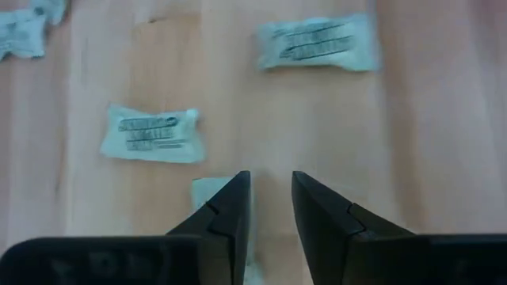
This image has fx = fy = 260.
- Length of the Truvia sachet at pixel [319, 40]?
(1) 10.0 inches
(2) 2.2 inches
(3) 1.1 inches
(4) 4.7 inches
- (2) 2.2 inches
- I'd like the distance from the camera to the pale green sachet at pixel [157, 138].
(1) 5.2 inches
(2) 3.5 inches
- (1) 5.2 inches
